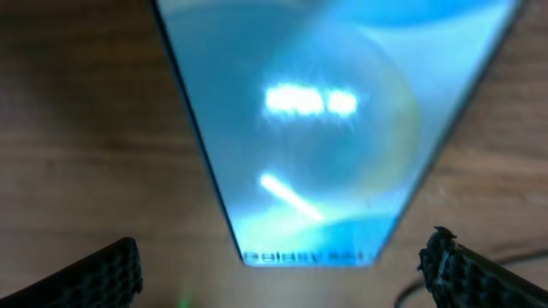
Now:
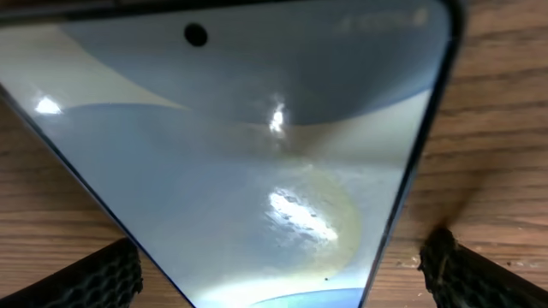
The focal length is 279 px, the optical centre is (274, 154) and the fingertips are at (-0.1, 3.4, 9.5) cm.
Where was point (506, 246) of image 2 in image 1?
[524, 179]
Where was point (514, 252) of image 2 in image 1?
[530, 186]
